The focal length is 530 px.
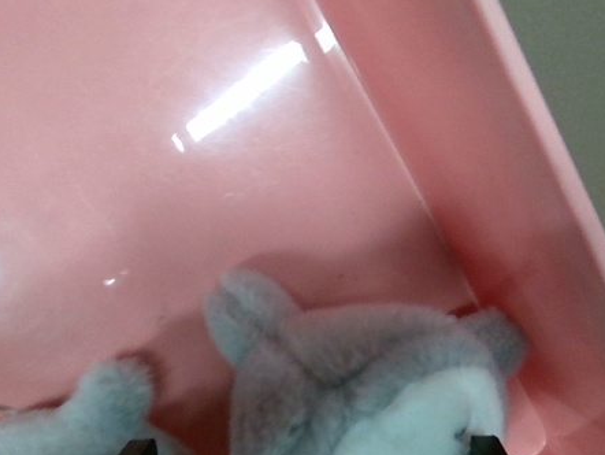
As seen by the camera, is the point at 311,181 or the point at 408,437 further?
the point at 311,181

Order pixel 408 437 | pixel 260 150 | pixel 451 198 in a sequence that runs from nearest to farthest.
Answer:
pixel 408 437 < pixel 451 198 < pixel 260 150

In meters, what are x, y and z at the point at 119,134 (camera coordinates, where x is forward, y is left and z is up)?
(0.189, 0.062, 0.031)

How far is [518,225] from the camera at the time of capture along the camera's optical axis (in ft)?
0.418

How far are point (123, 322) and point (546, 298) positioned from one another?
144 mm

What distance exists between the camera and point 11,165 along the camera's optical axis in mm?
189

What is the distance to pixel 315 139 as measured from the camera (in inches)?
7.50

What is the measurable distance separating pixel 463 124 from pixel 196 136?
0.321 ft

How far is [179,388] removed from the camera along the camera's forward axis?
200 millimetres

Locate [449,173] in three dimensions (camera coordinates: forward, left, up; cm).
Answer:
(15.4, -4.3, 1.6)

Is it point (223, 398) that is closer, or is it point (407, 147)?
point (407, 147)

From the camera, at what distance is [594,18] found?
0.615ft

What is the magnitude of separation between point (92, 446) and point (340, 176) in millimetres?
117

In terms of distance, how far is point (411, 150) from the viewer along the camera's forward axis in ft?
0.585

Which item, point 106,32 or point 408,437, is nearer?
point 408,437

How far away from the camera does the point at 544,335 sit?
0.152 metres

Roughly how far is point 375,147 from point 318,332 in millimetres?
73

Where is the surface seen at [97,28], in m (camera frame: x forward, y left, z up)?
(0.184, 0.067, 0.066)

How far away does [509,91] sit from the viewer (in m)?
0.099

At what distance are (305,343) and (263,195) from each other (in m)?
0.062

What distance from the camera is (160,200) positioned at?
0.192 m

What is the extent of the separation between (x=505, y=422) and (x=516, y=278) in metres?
0.044

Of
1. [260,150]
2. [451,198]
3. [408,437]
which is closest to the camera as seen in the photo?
[408,437]
